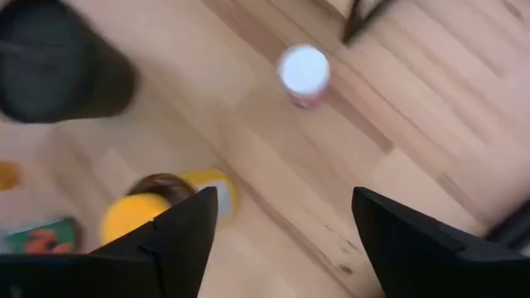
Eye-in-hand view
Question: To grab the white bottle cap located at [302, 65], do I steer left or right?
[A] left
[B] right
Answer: B

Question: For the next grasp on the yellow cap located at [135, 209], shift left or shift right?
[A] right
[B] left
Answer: B

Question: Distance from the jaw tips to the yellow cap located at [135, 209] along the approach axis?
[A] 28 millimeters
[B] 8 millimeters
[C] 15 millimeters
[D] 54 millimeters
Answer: D

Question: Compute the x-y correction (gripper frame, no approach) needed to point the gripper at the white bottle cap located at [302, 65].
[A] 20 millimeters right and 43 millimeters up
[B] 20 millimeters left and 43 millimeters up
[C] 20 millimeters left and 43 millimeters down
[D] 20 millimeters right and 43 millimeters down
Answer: A

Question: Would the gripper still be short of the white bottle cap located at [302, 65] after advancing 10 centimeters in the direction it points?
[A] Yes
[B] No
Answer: A

